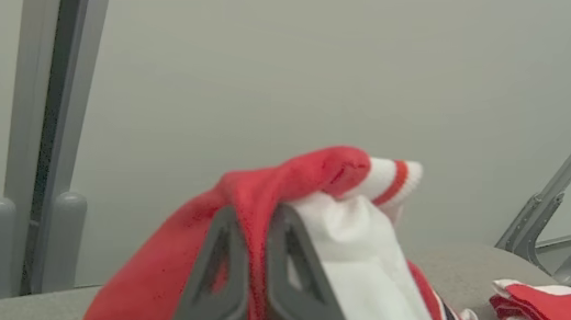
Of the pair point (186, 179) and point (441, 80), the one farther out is point (441, 80).
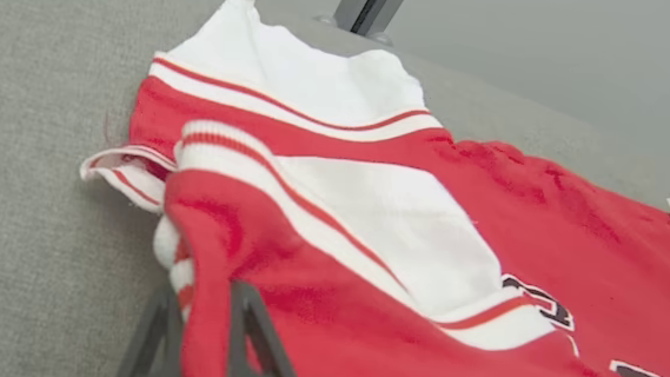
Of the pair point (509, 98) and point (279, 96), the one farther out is point (509, 98).
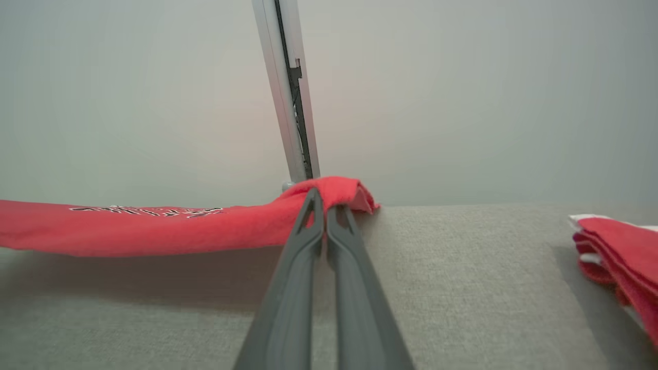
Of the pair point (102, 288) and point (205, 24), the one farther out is point (205, 24).
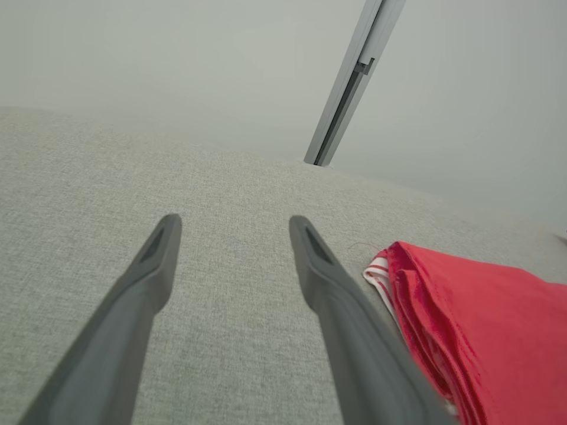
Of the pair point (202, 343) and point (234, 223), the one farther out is point (234, 223).
